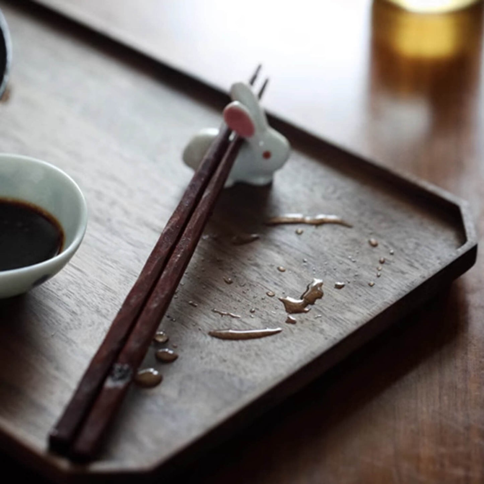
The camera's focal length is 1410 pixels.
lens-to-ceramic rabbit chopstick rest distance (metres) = 0.619
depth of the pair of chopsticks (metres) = 0.544
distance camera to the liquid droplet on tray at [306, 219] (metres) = 0.617
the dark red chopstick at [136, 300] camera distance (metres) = 0.544
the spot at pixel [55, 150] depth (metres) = 0.648
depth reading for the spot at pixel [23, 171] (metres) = 0.582
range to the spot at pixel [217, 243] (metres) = 0.602
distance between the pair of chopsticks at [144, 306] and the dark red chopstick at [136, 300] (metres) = 0.004
